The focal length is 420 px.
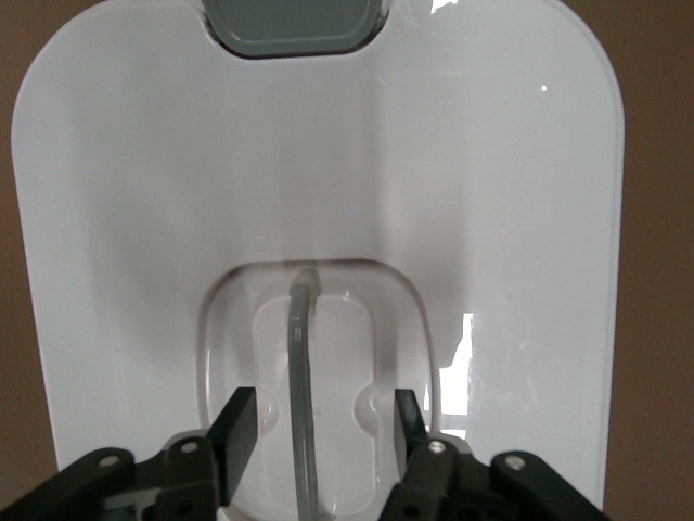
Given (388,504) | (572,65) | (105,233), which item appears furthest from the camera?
(105,233)

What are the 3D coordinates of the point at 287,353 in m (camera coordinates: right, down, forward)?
(-0.025, 0.035, 0.166)

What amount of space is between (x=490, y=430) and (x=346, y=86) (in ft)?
0.469

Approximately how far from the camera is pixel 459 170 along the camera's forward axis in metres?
0.151

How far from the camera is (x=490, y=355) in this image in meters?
0.162

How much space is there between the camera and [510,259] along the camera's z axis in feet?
0.508

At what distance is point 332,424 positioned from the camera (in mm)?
173

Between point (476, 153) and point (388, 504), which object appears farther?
point (476, 153)

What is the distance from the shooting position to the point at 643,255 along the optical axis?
0.509 feet

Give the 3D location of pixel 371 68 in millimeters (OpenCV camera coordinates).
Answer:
(7, -68, 146)

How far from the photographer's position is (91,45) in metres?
0.151

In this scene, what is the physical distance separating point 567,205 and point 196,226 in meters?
0.138

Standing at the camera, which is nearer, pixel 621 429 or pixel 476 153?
pixel 476 153

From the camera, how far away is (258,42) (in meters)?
0.145

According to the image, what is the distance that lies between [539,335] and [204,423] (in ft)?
0.463

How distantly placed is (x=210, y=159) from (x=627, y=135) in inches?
5.91

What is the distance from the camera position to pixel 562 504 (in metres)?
0.091

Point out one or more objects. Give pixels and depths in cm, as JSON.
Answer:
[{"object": "grey handle", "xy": [301, 358], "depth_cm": 16.4}]
